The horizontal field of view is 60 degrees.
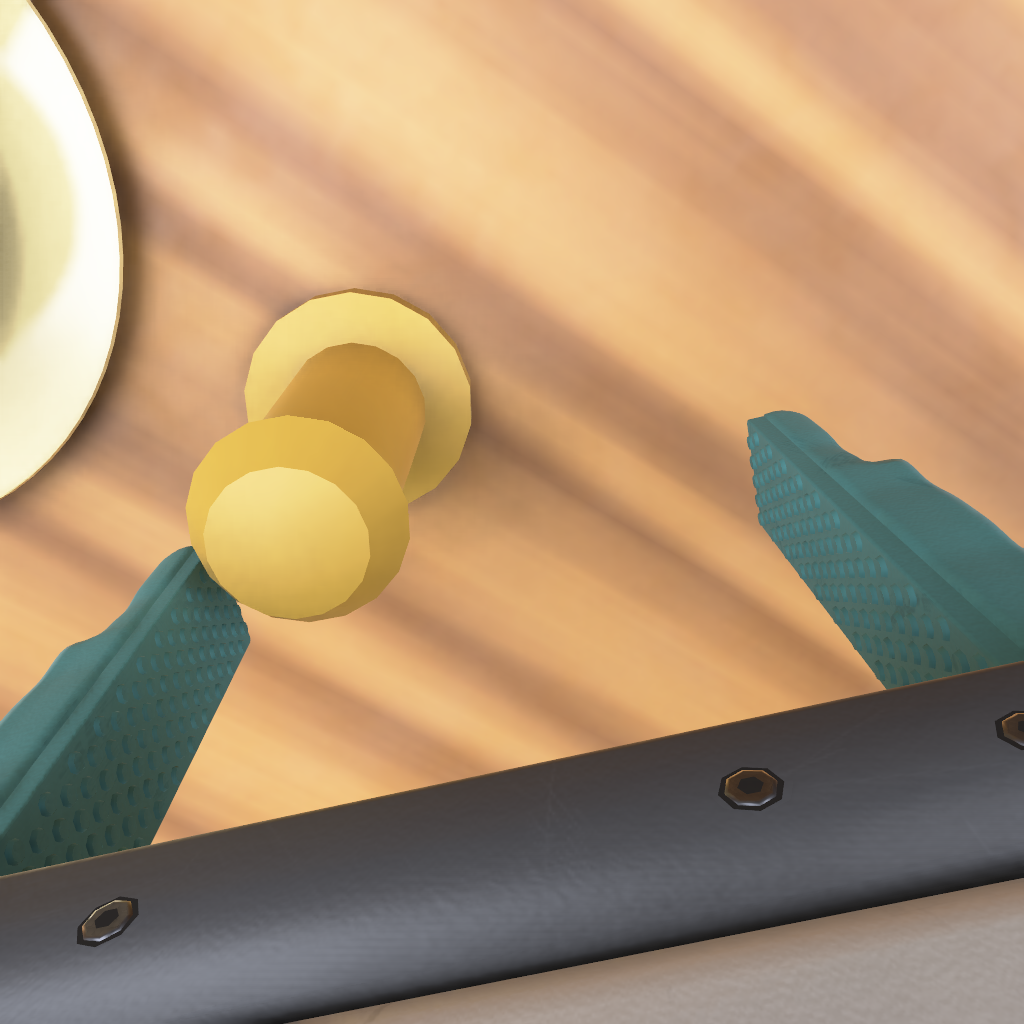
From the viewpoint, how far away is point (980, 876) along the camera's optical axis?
2.22 inches

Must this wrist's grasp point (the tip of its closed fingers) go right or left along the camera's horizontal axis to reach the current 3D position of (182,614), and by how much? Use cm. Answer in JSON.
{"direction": "left", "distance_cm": 5.5}

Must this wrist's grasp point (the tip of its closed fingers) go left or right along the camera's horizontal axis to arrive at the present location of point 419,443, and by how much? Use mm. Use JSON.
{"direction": "left", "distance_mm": 20}

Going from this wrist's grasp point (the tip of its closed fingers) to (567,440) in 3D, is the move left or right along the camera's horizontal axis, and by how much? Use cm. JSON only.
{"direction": "right", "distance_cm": 2.0}

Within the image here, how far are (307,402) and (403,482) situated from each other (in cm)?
2.6

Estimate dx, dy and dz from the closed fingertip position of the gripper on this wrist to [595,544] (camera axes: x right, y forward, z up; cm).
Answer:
(2.9, 7.6, -0.5)

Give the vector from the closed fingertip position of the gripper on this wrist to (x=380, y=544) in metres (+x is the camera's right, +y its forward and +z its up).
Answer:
(-0.018, -0.031, -0.001)

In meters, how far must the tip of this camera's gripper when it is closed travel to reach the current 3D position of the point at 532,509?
0.073

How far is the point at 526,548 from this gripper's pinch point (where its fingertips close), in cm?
7.7

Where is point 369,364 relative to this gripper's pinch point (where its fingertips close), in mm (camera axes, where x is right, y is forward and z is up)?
(-29, 25, 39)

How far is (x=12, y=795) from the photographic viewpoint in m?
0.111

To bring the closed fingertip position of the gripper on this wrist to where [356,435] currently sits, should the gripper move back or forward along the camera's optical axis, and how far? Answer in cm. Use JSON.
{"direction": "back", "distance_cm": 1.9}

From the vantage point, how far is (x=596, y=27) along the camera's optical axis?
0.213 meters

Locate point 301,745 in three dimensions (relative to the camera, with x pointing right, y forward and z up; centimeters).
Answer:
(-6.7, 28.4, -7.4)

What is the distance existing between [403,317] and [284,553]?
0.099 m

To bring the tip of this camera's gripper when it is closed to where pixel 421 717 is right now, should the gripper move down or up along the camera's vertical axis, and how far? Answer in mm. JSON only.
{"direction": "down", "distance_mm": 60}

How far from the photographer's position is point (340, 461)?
150 mm

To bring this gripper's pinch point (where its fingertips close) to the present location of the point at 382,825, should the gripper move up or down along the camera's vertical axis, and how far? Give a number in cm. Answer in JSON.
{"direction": "down", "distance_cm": 2.1}

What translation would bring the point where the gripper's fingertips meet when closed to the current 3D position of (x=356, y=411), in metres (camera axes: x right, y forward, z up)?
(-0.026, -0.008, 0.025)

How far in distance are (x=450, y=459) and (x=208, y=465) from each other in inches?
3.76
